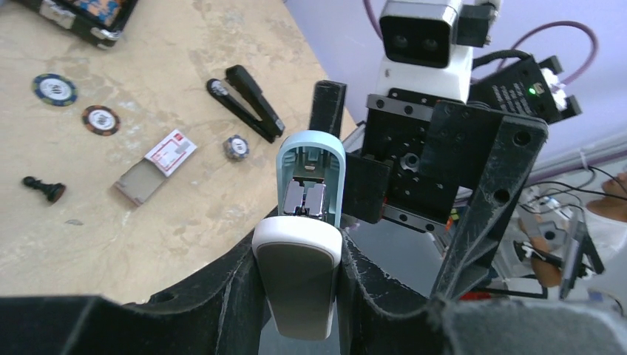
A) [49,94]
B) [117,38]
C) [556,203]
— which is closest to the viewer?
[49,94]

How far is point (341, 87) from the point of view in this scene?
0.209 metres

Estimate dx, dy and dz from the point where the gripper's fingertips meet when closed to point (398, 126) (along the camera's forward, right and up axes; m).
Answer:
(0.076, 0.064, 0.063)

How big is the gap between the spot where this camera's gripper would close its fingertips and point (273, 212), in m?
0.379

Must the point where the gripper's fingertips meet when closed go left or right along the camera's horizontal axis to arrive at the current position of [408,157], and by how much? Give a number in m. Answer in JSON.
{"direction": "right", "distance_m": 0.073}

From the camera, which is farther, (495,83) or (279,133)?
(279,133)

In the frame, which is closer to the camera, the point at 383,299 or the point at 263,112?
the point at 383,299

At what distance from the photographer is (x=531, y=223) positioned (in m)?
0.836

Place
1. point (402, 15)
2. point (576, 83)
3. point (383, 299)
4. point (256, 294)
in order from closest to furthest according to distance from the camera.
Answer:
point (383, 299) → point (256, 294) → point (402, 15) → point (576, 83)

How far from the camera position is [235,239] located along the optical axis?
18.54 inches

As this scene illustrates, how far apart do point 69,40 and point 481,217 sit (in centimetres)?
48.9

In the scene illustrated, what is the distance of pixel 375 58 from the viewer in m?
0.801

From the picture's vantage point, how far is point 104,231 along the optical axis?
1.143ft

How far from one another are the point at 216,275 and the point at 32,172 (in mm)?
352

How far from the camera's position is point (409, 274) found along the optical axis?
803 mm

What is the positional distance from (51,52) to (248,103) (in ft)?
0.846

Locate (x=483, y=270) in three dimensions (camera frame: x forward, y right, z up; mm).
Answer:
(200, 105, -57)

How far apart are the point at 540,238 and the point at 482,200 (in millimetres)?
829

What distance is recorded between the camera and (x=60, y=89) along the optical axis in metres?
0.360

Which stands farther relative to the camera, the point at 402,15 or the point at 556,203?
the point at 556,203

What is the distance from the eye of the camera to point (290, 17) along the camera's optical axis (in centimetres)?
80.2

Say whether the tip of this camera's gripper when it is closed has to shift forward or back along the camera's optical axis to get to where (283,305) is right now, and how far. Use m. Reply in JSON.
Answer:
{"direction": "back", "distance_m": 0.026}

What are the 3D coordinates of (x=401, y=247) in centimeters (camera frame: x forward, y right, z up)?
(81.9, 21.3, -17.3)

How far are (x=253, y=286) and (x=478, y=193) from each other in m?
0.132

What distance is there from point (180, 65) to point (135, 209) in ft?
0.814

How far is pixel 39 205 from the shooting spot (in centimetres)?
31.5

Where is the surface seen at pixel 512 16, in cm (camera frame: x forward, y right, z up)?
(64.8, 40.1, 33.8)
